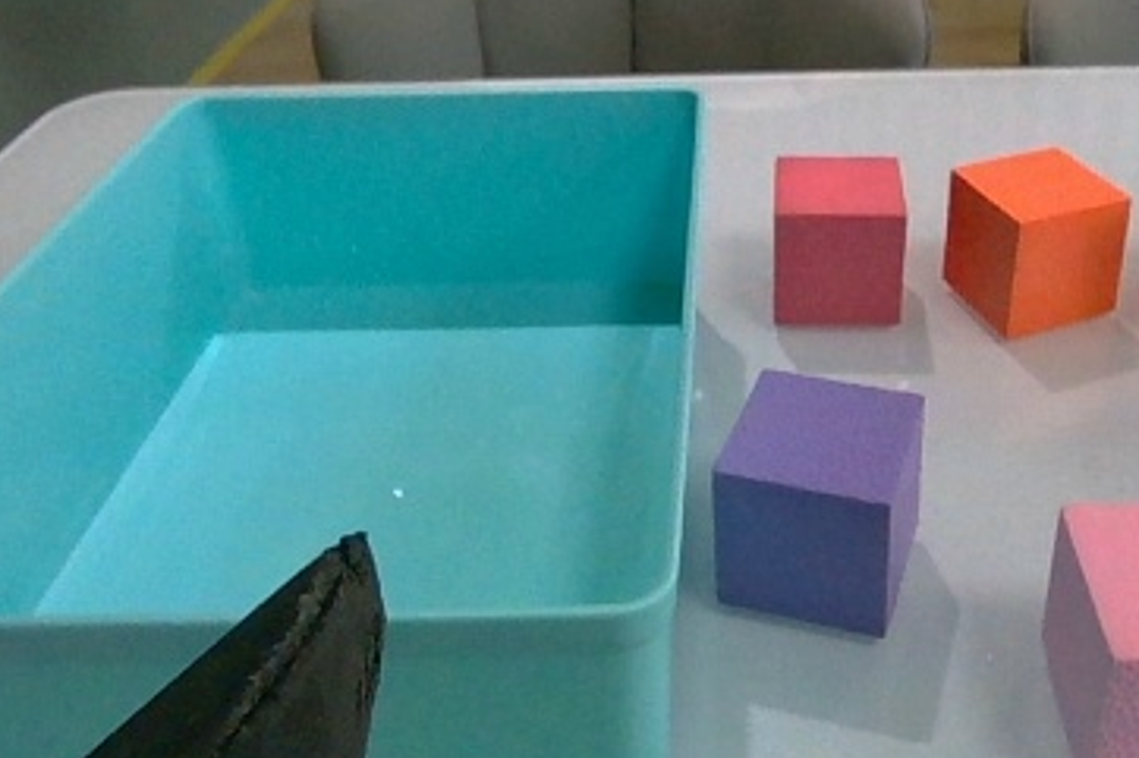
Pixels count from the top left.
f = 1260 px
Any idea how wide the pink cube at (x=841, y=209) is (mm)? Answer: 57
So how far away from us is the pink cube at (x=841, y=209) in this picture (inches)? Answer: 21.9
